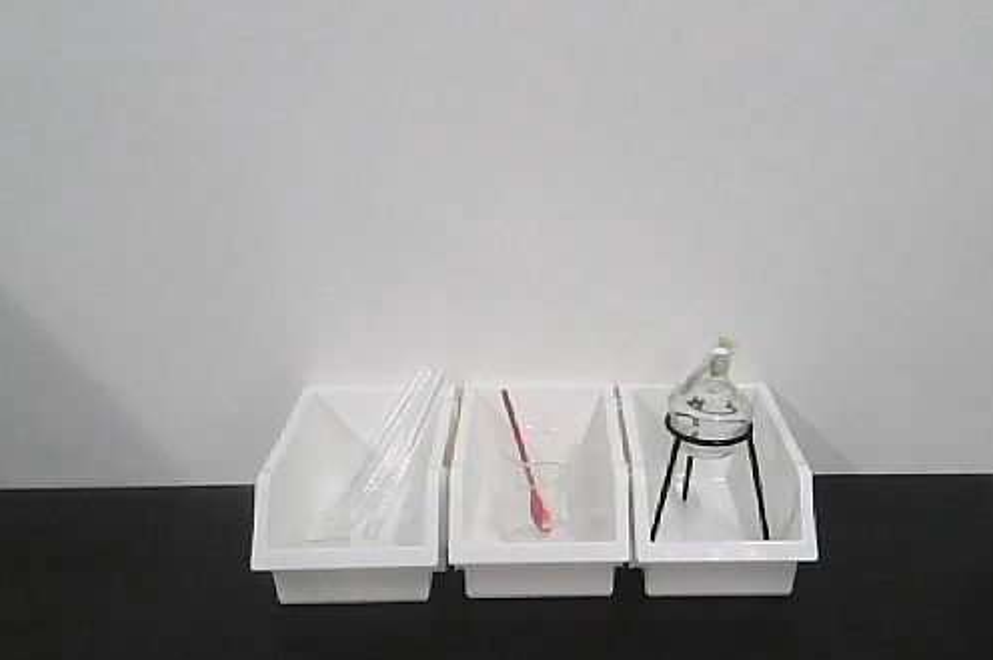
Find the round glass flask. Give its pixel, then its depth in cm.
(711, 413), 91.5 cm
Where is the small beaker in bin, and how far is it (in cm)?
(515, 517), 97.0 cm
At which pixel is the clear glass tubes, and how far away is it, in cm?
(431, 395), 98.9 cm
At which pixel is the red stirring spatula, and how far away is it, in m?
(541, 509), 0.959 m
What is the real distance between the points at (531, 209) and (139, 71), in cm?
37.1
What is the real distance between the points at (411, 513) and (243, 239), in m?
0.312
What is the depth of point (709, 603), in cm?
87.2
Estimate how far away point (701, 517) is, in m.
0.988
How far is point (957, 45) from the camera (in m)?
0.898
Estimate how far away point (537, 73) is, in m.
0.890
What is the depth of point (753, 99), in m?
0.906
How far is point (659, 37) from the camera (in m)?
0.881
